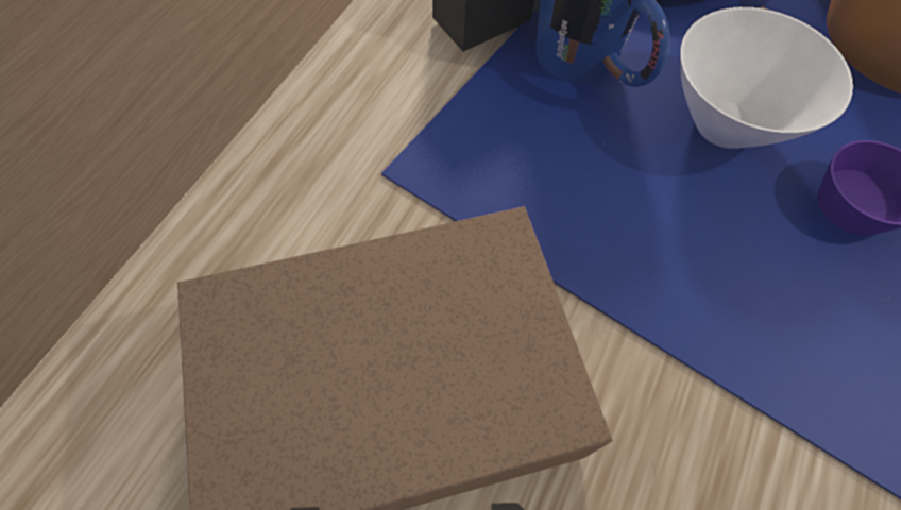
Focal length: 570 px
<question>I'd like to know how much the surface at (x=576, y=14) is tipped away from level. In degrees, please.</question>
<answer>87</answer>
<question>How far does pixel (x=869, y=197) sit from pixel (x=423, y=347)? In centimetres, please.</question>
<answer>31.0</answer>
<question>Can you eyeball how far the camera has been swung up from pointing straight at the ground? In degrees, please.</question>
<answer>27</answer>
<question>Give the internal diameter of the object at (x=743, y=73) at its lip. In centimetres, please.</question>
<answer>10.0</answer>
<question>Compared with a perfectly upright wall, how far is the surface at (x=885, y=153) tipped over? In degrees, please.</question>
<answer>13</answer>
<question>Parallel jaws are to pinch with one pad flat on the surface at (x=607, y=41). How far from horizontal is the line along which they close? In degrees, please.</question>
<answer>4</answer>
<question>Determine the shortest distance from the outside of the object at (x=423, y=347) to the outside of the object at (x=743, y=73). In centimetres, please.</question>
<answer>13.3</answer>
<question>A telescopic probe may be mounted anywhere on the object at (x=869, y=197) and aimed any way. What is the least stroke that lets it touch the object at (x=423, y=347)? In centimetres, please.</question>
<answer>19.5</answer>
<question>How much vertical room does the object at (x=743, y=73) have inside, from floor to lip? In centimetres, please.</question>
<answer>5.3</answer>
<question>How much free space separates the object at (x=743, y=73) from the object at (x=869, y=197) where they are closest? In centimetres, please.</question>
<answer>2.3</answer>
